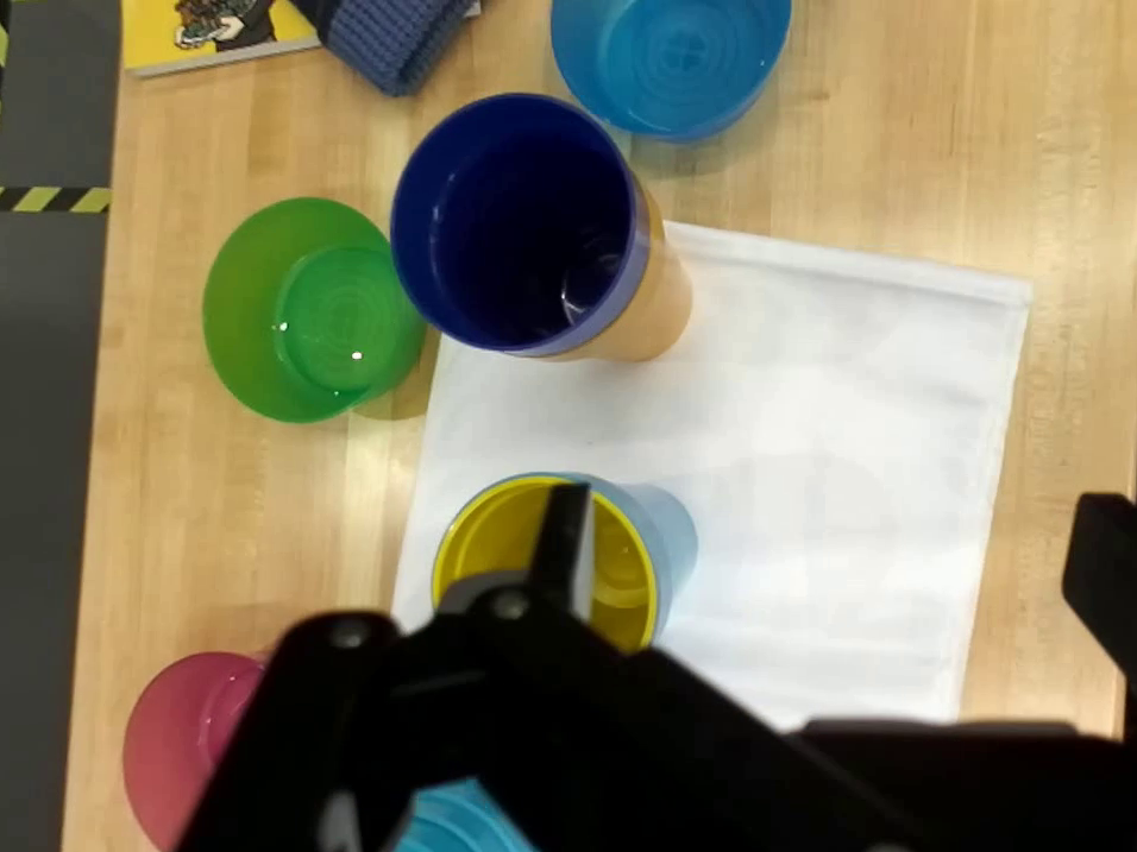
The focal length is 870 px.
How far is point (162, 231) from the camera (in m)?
0.548
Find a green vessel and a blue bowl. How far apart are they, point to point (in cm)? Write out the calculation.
Green vessel: pixel (313, 311), depth ≈ 51.4 cm
Blue bowl: pixel (676, 67), depth ≈ 47.5 cm
Difference in the image plane ≈ 24.9 cm
Depth difference = 51.4 − 47.5 = 3.9 cm
Total distance = √(difference in the image plane² + depth difference²) = √(24.9² + 3.9²) = 25.2 cm
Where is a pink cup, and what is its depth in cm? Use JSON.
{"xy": [178, 743], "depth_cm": 50.2}
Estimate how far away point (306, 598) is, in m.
0.511
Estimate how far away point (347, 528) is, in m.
0.506
